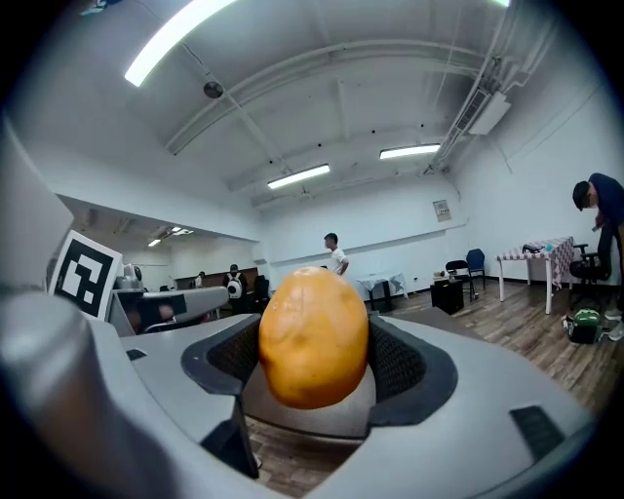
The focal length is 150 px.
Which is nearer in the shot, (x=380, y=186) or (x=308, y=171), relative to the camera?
(x=308, y=171)

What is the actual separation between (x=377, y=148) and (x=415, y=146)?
0.994 metres

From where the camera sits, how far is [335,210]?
13.781 feet

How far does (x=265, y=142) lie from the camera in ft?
8.015

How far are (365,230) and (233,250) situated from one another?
178.25 inches

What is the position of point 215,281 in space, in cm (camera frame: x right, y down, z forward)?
(-368.9, 142.5, 500.4)

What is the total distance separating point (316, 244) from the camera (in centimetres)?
426.7

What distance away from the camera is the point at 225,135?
216.2 centimetres

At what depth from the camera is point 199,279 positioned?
166.83 inches

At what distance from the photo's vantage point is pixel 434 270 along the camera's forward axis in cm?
331.7

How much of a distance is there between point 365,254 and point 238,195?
153.74 inches

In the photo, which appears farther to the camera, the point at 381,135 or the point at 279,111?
the point at 381,135

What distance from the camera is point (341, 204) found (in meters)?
4.165

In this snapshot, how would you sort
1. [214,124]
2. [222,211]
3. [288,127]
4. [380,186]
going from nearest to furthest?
[214,124] → [288,127] → [222,211] → [380,186]

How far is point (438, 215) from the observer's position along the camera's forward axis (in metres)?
3.352

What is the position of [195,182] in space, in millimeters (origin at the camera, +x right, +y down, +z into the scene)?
(-2442, -1280, 2495)

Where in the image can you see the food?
[315,335]

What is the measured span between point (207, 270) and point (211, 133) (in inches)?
207.16
